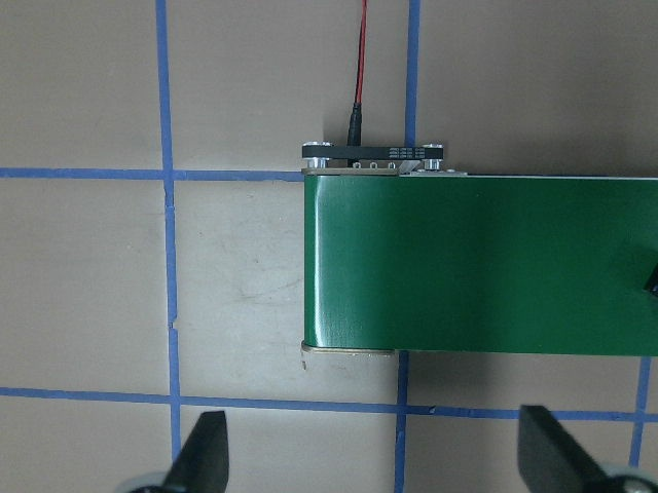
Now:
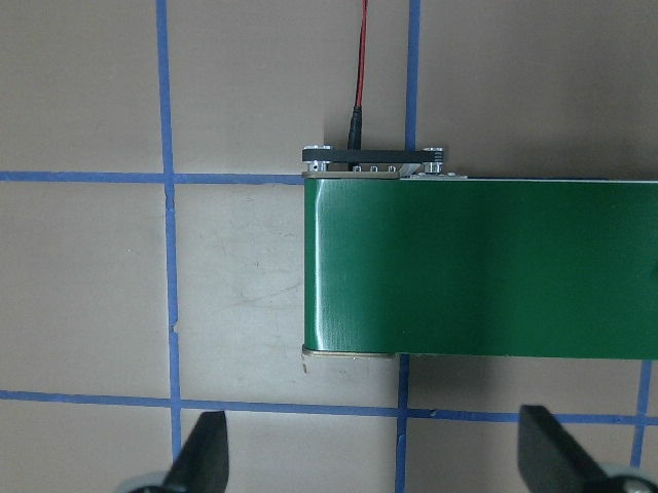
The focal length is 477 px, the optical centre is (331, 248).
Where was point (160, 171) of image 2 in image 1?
[160, 167]
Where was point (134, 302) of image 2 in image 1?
[133, 299]
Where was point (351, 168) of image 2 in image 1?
[350, 165]
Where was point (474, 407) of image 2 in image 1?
[473, 404]
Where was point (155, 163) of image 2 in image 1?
[155, 160]
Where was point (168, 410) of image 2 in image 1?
[167, 406]
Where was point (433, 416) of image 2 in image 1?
[432, 413]
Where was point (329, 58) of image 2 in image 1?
[329, 54]
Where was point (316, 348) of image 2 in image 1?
[315, 345]
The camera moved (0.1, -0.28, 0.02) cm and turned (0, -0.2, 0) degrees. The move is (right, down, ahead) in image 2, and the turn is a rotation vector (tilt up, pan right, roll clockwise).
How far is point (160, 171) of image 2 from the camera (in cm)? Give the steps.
Match in image 1: (160, 167)
Lens distortion: small
With the camera's turn undone = (160, 167) rotated by (0, 0.2, 0) degrees = (162, 167)
Disparity in y = 167 − 171 = -4 px, too small to triangulate
Depth ≈ 47.6 cm
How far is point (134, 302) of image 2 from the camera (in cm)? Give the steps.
Match in image 1: (133, 299)
Lens distortion: small
With the camera's turn undone = (133, 299) rotated by (0, 0.2, 0) degrees = (135, 299)
Disparity in y = 299 − 302 = -3 px, too small to triangulate
Depth ≈ 49.6 cm
